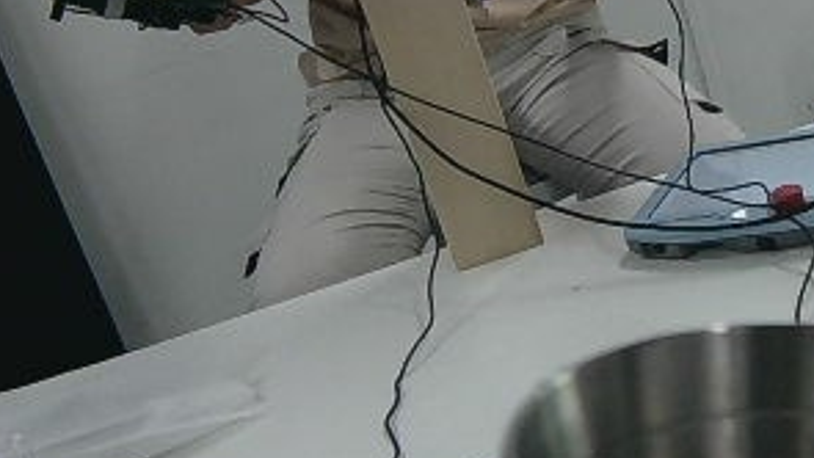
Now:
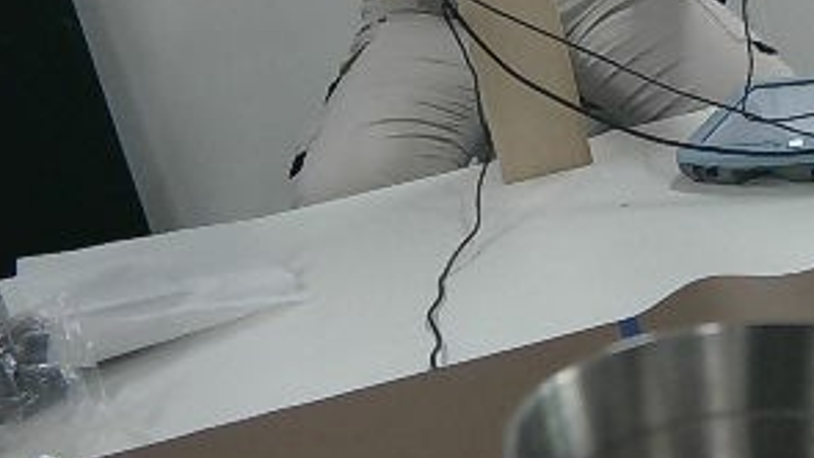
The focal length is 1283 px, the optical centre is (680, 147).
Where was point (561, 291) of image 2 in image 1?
[516, 387]
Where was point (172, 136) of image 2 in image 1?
[130, 228]
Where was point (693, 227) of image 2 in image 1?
[644, 307]
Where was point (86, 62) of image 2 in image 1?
[37, 163]
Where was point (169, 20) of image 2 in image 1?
[118, 113]
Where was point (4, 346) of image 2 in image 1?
out of view
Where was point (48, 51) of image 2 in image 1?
out of view
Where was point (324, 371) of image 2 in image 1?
out of view
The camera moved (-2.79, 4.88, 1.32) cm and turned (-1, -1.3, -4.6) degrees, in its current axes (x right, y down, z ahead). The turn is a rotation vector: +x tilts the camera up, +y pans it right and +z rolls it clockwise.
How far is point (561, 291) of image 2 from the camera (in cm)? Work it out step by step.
Match in image 1: (516, 387)
Lens distortion: small
With the camera's turn undone = (516, 387) rotated by (1, 1.3, 4.6) degrees = (528, 351)
Parallax in y = 351 − 291 = 60 px
Pixels from centre = 351 − 147 = 204 px
Depth = (focal length × move down − pixels from centre × move ahead) / parallax = (1283 × 4.88 − 204 × 1.32) / 60 = (6261.04 − 269.28) / 60 = 5991.76 / 60 = 99.9 cm
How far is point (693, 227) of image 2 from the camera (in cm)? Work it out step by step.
Match in image 1: (644, 307)
Lens distortion: small
With the camera's turn undone = (644, 307) rotated by (1, 1.3, 4.6) degrees = (661, 282)
Parallax in y = 282 − 227 = 55 px
Pixels from centre = 282 − 147 = 135 px
Depth = (focal length × move down − pixels from centre × move ahead) / parallax = (1283 × 4.88 − 135 × 1.32) / 55 = (6261.04 − 178.2) / 55 = 6082.84 / 55 = 110.6 cm
